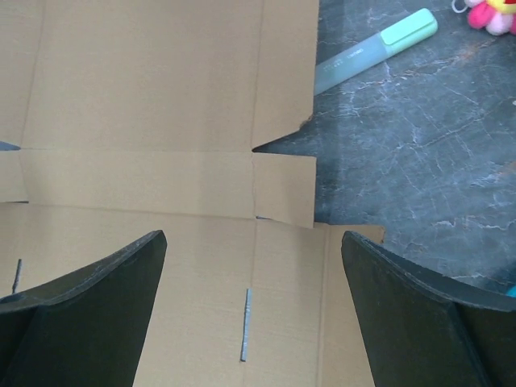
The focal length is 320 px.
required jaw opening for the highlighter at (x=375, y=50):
0.02 m
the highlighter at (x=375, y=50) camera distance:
0.26 m
